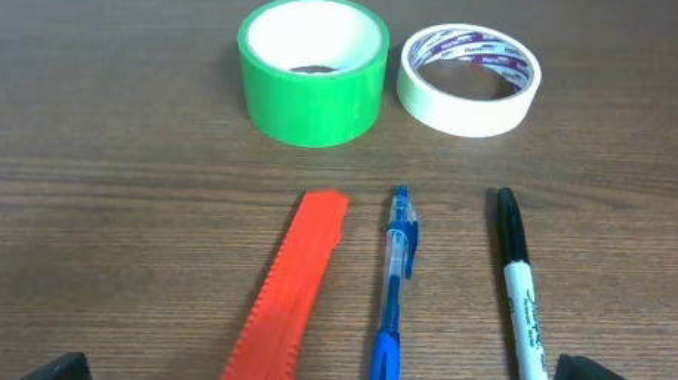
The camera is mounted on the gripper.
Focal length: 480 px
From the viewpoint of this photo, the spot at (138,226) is 252 mm away.
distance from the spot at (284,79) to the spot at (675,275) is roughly 227 mm
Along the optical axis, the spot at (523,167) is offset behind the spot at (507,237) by 44 mm.
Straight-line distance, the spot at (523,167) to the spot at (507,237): 63 mm.
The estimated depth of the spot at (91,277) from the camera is 232 mm.
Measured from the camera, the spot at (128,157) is 285 mm away.
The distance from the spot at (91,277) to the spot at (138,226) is 35 mm.
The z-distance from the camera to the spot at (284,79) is 260 mm.
